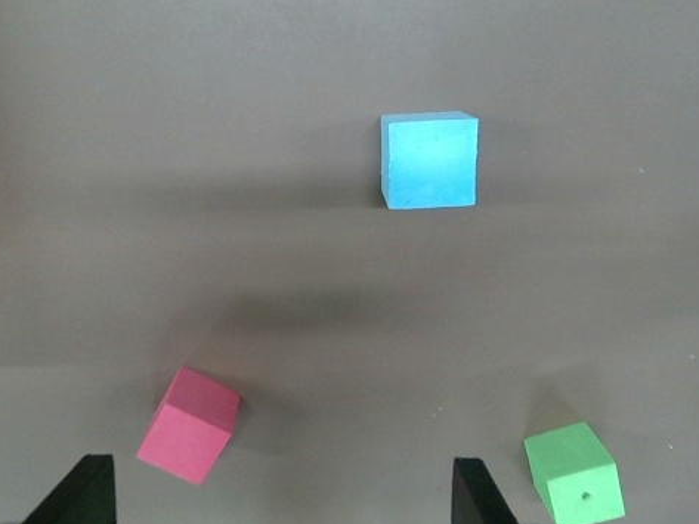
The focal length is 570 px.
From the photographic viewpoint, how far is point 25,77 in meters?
0.409

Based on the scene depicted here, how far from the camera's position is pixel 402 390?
52.3 centimetres

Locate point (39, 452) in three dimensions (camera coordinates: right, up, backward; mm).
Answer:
(-290, -178, -520)

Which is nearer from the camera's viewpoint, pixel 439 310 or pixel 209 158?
pixel 209 158

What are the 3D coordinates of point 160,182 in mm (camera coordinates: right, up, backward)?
(-149, 63, -443)

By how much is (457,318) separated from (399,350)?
0.189 feet

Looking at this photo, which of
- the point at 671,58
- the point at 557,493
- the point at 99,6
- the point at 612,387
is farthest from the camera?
the point at 612,387

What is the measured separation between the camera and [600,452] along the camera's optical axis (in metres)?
0.507

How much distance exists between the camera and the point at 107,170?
0.437 metres

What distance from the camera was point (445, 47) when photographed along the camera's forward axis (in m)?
0.425

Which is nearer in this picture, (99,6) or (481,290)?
(99,6)

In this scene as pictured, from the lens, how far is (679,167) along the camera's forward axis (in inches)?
18.46

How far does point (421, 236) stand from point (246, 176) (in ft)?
0.494

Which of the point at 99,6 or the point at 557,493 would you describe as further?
the point at 557,493

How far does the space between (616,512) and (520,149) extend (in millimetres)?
325

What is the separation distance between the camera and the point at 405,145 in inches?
15.21

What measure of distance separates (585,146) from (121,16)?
36.5cm

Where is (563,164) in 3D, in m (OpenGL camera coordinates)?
(0.170, 0.078, -0.462)

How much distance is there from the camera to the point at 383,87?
1.414 feet

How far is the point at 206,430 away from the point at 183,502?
14.6 centimetres

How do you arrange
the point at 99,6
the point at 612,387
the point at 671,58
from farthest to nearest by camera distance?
the point at 612,387
the point at 671,58
the point at 99,6

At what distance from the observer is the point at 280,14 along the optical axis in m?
0.408

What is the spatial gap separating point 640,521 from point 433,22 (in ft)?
1.739
